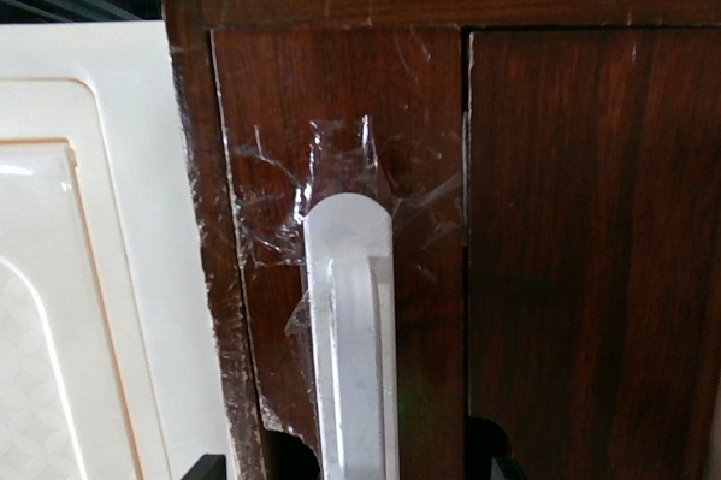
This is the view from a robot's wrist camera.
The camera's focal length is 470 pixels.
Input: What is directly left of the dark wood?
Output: A white panel with orange-brown trim lines
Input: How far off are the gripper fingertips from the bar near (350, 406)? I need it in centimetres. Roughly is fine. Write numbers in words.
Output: Three centimetres
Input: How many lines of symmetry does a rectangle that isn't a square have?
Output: It has two lines of symmetry, each through the midpoints of opposite sides.
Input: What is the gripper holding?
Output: Nothing that can be seen
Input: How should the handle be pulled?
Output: Grip it firmly and pull slowly and steadily, so it doesn't come loose.
